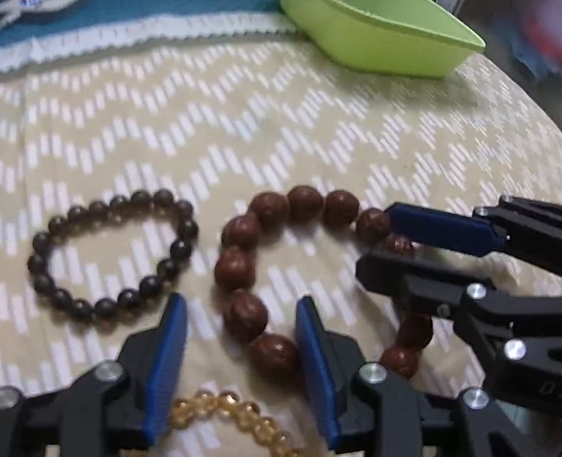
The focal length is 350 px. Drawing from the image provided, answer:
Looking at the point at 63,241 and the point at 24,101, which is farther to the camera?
the point at 24,101

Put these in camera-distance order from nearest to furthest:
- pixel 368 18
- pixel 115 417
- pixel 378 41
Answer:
pixel 115 417, pixel 368 18, pixel 378 41

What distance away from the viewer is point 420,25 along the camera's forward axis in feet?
1.003

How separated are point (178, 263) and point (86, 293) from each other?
0.037 meters

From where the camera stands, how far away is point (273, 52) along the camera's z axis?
23.1 cm

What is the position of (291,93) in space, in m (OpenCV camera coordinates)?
(0.008, -0.083, 0.206)

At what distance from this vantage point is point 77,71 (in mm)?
177

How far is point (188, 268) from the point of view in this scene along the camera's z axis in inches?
5.13

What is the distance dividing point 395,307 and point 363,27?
174mm

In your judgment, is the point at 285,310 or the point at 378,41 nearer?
the point at 285,310

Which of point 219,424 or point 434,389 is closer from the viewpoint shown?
point 219,424

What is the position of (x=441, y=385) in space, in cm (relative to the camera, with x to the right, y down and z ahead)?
(7.1, 6.7, 13.0)

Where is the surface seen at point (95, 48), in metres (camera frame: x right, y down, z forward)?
(-0.123, -0.125, 0.194)

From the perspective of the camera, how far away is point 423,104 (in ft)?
0.797

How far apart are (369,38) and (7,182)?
23.2 centimetres

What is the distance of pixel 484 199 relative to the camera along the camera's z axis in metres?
0.203

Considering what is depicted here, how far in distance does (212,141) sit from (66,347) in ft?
0.380

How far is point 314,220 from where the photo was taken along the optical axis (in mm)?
157

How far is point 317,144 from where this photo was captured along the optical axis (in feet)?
0.609

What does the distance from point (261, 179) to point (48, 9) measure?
0.813 ft

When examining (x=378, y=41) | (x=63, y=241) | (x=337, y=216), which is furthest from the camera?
(x=378, y=41)

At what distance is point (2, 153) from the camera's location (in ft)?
0.435
